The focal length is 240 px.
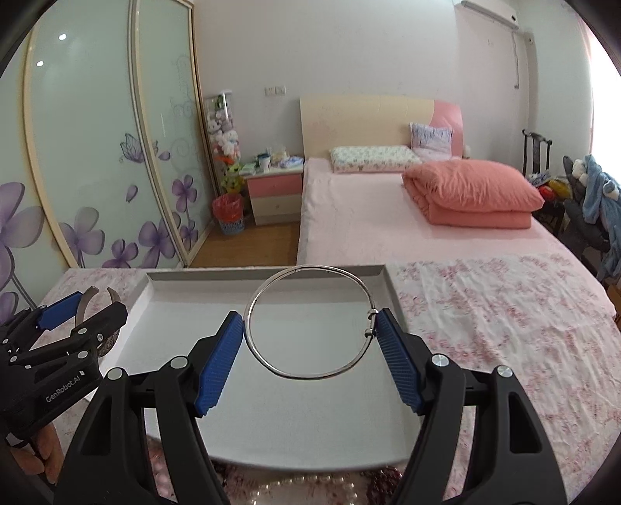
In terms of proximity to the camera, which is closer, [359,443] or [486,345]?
[359,443]

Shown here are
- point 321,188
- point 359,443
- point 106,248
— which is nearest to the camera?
point 359,443

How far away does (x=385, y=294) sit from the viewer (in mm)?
255

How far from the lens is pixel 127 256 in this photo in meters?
1.04

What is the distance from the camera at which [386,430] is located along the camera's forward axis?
0.479ft

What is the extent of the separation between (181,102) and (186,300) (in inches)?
74.59

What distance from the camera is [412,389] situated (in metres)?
0.07

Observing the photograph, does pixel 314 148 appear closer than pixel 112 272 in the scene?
No

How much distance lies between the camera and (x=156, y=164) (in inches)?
48.48

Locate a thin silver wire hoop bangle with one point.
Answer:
(311, 375)

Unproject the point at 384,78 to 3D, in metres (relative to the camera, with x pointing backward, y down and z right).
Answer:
(-1.602, -1.500, 0.643)

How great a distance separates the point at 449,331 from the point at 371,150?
178.3 centimetres

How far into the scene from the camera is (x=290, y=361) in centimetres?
21.2

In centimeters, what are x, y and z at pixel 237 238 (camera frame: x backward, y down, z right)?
(-190.1, -11.0, -59.5)

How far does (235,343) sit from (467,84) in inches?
105.10

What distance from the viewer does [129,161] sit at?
1.01 metres

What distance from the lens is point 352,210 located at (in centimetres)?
115.4

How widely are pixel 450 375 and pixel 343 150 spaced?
6.244 feet
